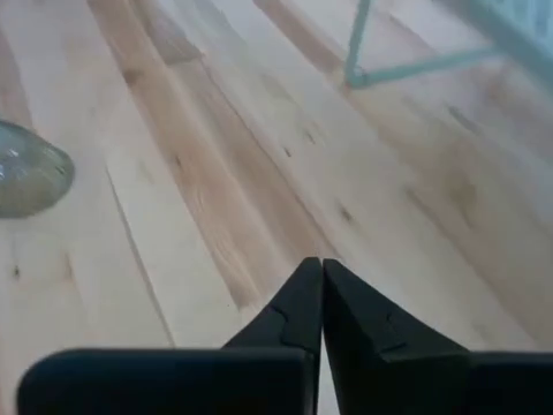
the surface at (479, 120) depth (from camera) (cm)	34.1
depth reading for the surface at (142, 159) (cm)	31.4
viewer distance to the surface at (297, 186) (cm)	29.9
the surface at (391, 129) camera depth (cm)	33.4
